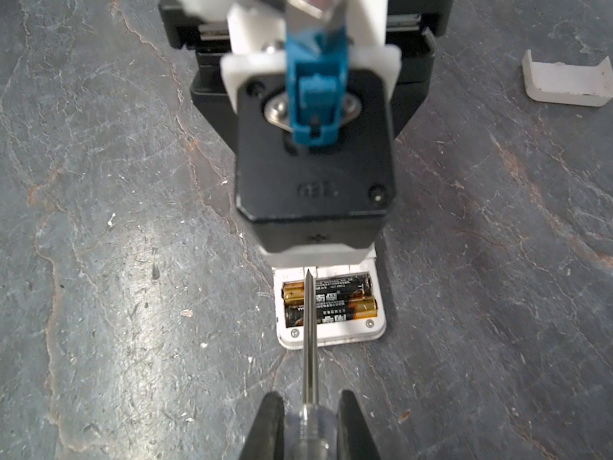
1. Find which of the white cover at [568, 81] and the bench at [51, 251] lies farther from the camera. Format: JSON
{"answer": "white cover"}
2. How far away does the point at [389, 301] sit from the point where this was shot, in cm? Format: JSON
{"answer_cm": 17.9}
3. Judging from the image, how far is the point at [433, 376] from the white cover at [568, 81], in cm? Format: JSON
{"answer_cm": 21.6}
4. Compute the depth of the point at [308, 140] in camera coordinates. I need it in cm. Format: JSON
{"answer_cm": 6.1}
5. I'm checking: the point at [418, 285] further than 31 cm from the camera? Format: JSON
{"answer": false}
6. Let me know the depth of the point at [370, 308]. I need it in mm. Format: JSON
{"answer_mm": 167}
